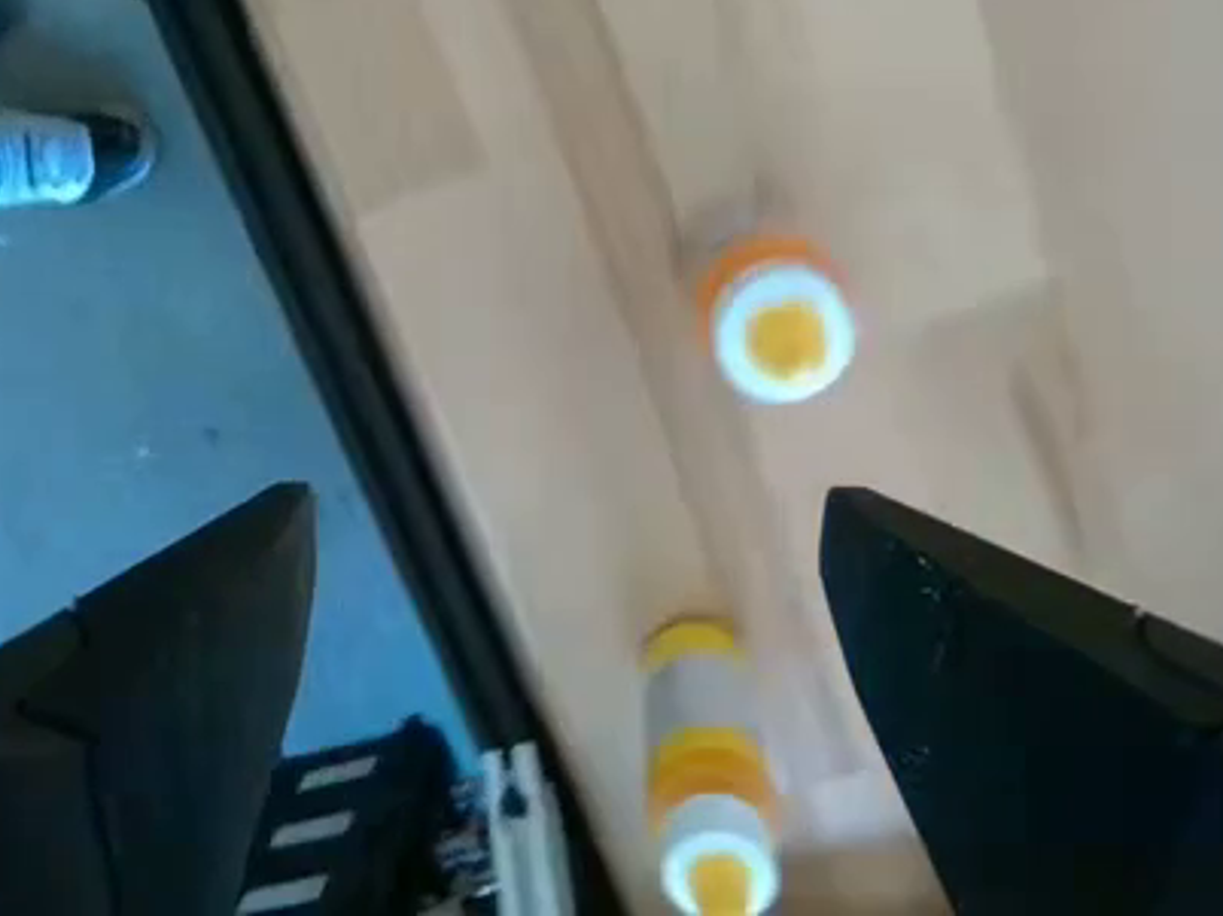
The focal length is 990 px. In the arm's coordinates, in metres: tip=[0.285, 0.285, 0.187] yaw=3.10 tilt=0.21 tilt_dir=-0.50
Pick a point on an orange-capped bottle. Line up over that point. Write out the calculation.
Orange-capped bottle: pixel (710, 789)
Going straight down, the gripper lands at: (643, 252)
Error right in the image ≈ 0.025 m
Error up in the image ≈ -0.122 m
Image right, in the arm's axes = (cos(yaw), sin(yaw)) = (cos(3.10), sin(3.10)) = (-0.999, 0.042)
Image up, in the arm's axes = (-sin(yaw), cos(yaw)) = (-0.042, -0.999)
Move = error right × image right + error up × image up = 0.025 × (-0.999, 0.042) + (-0.122) × (-0.042, -0.999) = (-0.020, 0.123) m
Goal = tip + move = (0.285, 0.285) + (-0.020, 0.123) = (0.265, 0.408) m
Length of the move = √((-0.020)² + 0.123²) = 0.125 m
Lined up before the move (within 0.02 m)? 0.125 ≥ 0.02, so no
